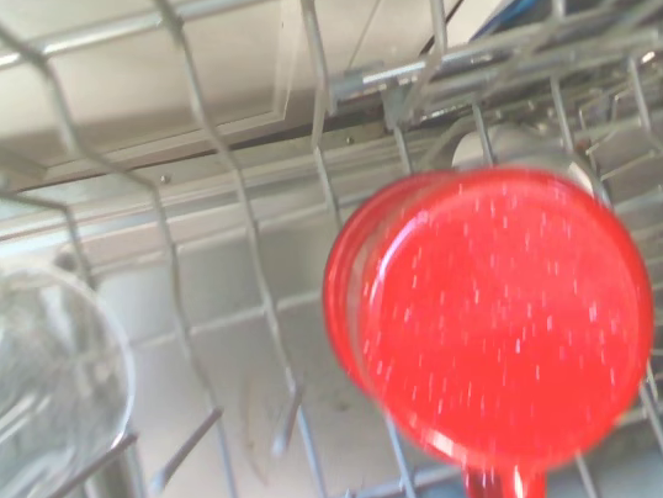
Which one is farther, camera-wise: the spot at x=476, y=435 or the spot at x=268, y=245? The spot at x=268, y=245.
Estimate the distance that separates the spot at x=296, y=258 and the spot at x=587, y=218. 40.9 centimetres.
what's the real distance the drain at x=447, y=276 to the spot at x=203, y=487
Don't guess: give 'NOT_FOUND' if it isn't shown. NOT_FOUND
